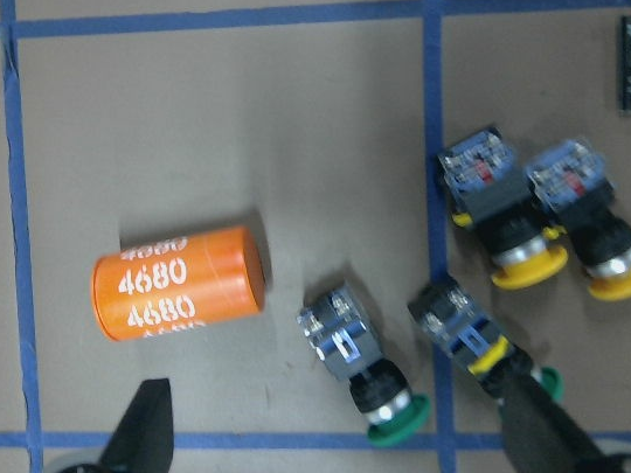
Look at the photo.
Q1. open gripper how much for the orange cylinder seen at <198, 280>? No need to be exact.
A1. Approximately 5 cm.

